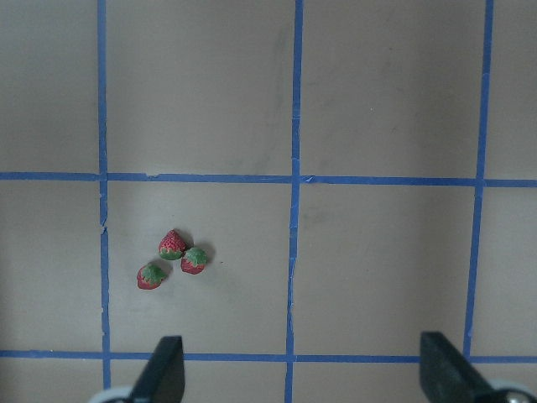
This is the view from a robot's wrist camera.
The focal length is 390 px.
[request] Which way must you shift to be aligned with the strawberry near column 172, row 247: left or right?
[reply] Left.
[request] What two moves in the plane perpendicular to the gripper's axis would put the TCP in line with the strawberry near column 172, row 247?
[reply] Left by 13.4 cm, then down by 2.9 cm.
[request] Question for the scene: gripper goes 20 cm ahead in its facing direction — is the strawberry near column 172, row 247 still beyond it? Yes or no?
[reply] Yes.
